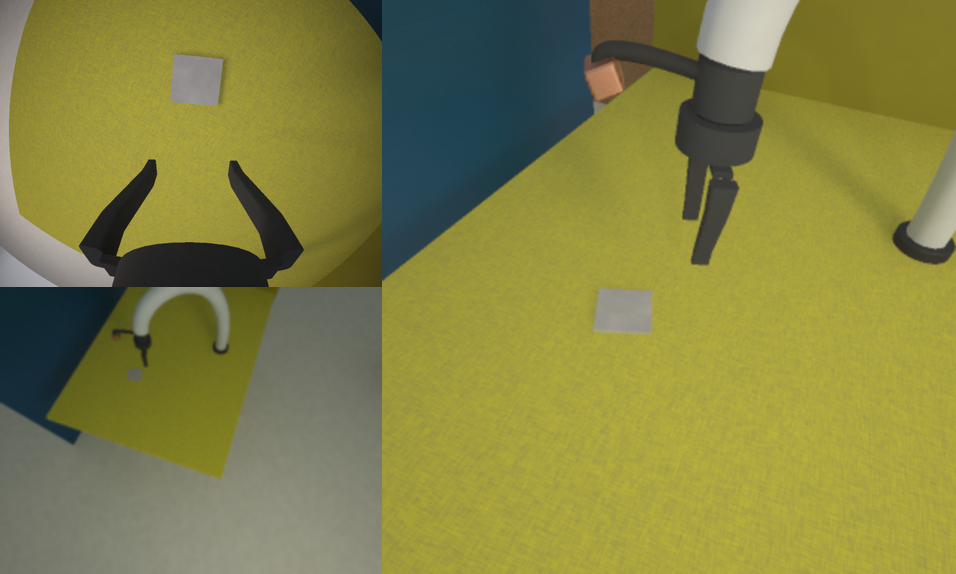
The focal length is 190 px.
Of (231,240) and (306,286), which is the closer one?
(231,240)

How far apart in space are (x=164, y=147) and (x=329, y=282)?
913 mm

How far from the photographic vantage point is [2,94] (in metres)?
0.924

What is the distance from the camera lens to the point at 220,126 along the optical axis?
11.18 inches

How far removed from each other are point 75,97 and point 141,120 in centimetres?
12.8

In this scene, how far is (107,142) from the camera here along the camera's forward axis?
11.71 inches

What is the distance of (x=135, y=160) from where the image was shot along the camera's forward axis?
309 millimetres

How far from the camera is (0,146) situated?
43.57 inches

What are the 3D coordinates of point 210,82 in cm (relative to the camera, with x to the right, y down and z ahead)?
(2.8, -8.7, 25.4)

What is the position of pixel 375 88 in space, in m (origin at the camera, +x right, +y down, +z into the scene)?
(0.389, -0.115, 0.241)

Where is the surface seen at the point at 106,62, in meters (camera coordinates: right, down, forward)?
(-0.130, -0.125, 0.247)

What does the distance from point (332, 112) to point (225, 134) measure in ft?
0.683

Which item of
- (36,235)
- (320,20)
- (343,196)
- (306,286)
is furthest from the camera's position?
(36,235)

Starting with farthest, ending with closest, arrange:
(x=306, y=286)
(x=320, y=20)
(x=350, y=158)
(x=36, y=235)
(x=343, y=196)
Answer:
(x=36, y=235)
(x=306, y=286)
(x=343, y=196)
(x=350, y=158)
(x=320, y=20)

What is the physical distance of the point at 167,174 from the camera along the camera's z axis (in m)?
0.319

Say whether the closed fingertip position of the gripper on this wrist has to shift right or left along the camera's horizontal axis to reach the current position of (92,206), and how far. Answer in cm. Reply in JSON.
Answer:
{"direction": "left", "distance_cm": 22.1}

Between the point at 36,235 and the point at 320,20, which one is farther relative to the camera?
the point at 36,235

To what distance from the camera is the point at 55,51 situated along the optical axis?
0.769 feet

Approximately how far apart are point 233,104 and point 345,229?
0.549 m

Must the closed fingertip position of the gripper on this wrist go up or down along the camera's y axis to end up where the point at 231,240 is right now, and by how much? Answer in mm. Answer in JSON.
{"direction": "down", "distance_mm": 203}

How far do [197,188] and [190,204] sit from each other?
0.043 meters

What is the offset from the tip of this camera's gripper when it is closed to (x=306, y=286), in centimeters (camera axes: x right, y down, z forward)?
(51.9, 62.2, 37.4)

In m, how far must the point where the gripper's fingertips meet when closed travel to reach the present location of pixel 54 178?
0.351

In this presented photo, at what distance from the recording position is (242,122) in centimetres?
28.1

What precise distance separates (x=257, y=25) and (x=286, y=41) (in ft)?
0.168

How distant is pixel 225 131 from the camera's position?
11.28 inches
